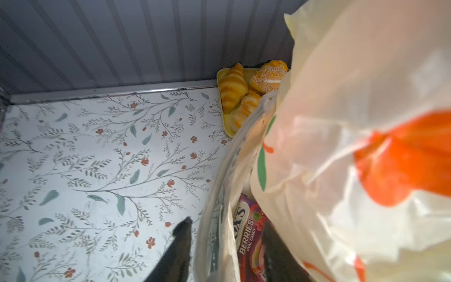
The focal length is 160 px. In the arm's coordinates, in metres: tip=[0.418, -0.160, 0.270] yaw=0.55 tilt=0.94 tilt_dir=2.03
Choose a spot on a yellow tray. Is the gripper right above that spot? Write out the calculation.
Yellow tray: pixel (225, 122)
Spot straight below the gripper: (207, 229)
Gap right in the image ≈ 0.036 m
Gap up in the image ≈ 0.227 m
Image right, in the arm's axes = (cos(yaw), sin(yaw)) = (cos(0.55), sin(0.55)) = (0.853, 0.523)
Image up, in the arm's axes = (-sin(yaw), cos(yaw)) = (-0.523, 0.853)
Move = gap right × image right + gap up × image up = 0.036 × (0.853, 0.523) + 0.227 × (-0.523, 0.853) = (-0.088, 0.212) m
Target = tip + move = (0.418, -0.160) + (-0.088, 0.212) = (0.330, 0.052) m
Length of the move = √((-0.088)² + 0.212²) = 0.230 m
Lined up (within 0.02 m)? 0.230 ≥ 0.02, so no
